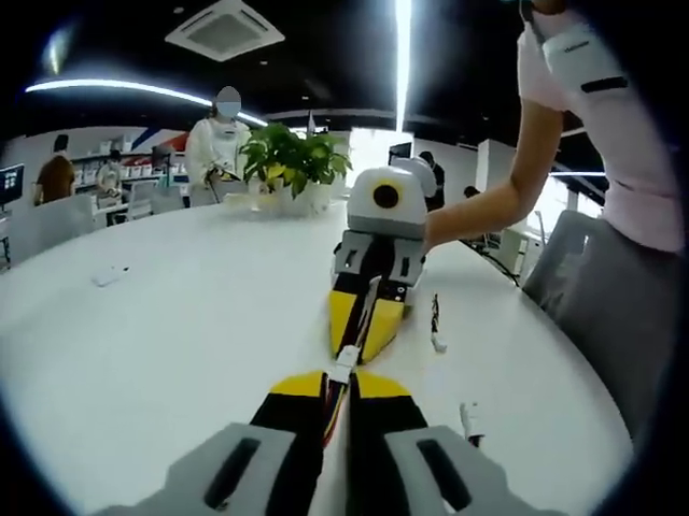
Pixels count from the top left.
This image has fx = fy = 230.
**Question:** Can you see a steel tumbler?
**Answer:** no

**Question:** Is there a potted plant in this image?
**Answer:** yes

